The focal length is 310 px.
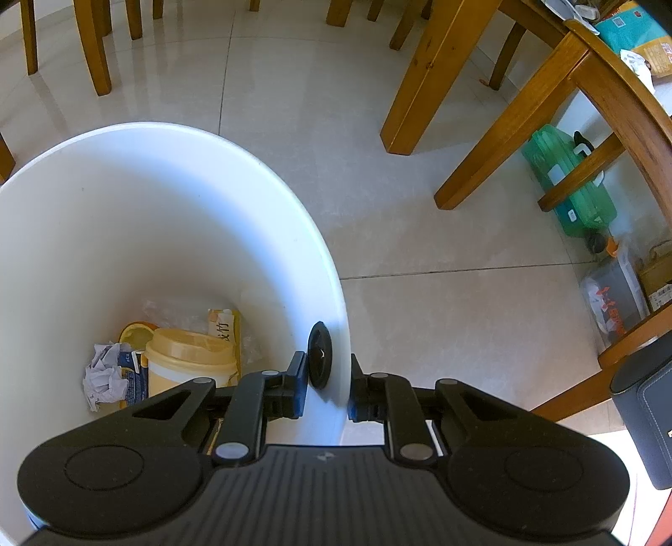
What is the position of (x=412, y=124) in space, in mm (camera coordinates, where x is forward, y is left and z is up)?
(490, -157, 302)

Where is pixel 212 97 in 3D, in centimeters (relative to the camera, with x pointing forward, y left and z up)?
(52.0, 24.4, 40.1)

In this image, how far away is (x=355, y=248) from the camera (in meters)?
0.455

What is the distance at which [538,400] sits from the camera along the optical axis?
429 mm

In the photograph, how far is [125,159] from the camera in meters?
0.136

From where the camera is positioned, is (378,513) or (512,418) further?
(512,418)

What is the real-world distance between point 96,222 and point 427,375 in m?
0.424

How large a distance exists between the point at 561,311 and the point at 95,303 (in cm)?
78.1

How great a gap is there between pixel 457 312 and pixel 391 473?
450 millimetres

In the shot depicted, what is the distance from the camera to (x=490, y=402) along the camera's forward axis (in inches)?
2.78

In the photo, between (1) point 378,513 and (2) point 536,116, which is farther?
(2) point 536,116

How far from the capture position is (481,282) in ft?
1.608

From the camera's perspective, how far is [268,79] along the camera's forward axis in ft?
1.892

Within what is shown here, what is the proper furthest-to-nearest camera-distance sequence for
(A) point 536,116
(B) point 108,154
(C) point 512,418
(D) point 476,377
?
(D) point 476,377 → (A) point 536,116 → (B) point 108,154 → (C) point 512,418

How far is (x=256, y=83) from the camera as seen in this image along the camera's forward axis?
563 mm

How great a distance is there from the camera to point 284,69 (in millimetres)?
604

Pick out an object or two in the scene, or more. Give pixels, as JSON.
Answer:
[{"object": "yellow cup", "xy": [188, 360]}, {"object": "round white plastic bin", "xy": [168, 201]}]

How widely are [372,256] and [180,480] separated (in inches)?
16.98
